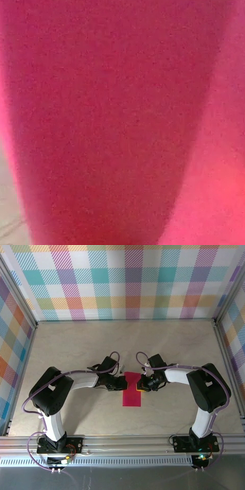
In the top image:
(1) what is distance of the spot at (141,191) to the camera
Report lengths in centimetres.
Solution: 10.1 cm
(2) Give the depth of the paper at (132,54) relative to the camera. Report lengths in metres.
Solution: 0.093 m
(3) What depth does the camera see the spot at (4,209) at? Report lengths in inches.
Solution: 3.2 in
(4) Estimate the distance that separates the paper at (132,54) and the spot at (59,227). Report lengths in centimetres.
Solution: 4.1 cm
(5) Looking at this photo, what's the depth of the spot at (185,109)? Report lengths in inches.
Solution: 4.1 in
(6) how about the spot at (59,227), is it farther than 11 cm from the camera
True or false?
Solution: false
